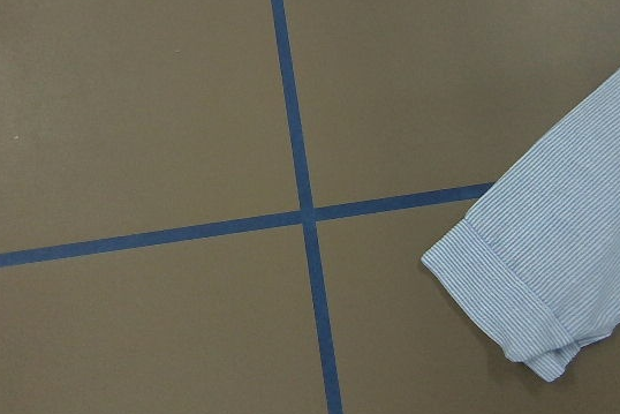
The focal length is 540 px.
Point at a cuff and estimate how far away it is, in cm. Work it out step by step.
Position in the image: (505, 308)
Edge pixels: (479, 326), (525, 284)
Apparent size = sqrt((525 - 479)^2 + (326 - 284)^2) = 62 px
Physical size ≈ 4.3 cm
Depth = focal length * physical size / apparent size = 540 * 4.3 / 62 = 37.5 cm
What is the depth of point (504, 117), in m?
0.407
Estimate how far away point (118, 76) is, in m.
0.431
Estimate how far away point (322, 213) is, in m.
0.396
